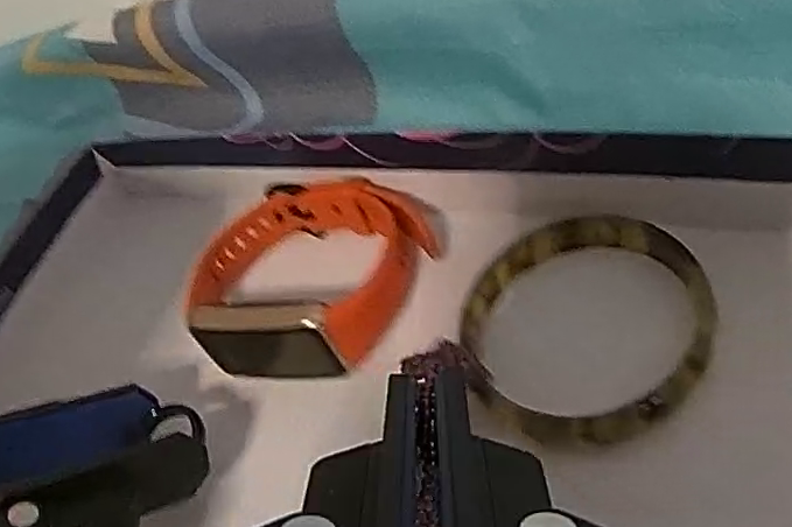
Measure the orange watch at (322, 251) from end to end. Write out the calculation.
True size ≈ 6.6 cm
Opposite edges: (238, 374), (370, 182)
Apparent size = sqrt((370 - 238)^2 + (374 - 182)^2) = 233 px
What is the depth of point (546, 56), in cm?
23.9
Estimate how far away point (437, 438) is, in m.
0.10
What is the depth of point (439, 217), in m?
0.20
